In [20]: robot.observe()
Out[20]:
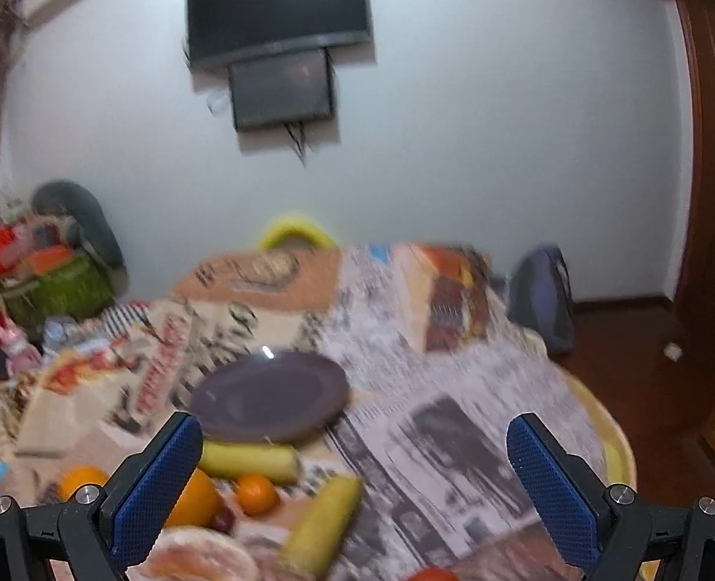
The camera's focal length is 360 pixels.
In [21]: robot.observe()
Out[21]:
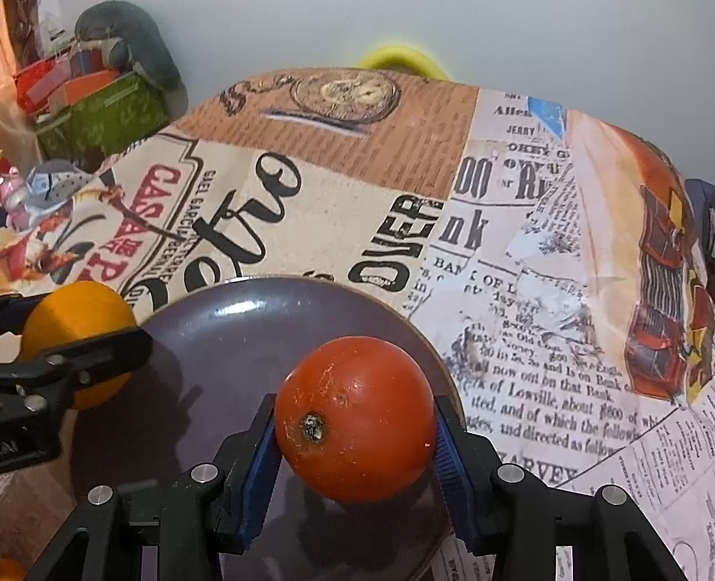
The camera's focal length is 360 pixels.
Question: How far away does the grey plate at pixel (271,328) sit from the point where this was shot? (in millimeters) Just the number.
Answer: 196

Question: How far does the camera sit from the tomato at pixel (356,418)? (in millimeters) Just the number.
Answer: 85

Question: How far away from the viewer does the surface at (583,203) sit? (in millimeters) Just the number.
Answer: 256

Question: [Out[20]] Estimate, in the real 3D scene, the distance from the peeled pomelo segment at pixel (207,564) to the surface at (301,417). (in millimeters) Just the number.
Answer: 191

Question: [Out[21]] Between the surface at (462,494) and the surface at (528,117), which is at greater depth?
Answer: surface at (528,117)

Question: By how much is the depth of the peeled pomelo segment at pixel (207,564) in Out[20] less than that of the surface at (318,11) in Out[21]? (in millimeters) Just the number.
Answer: 709

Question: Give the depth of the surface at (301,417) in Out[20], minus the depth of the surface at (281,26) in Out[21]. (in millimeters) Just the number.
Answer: -600

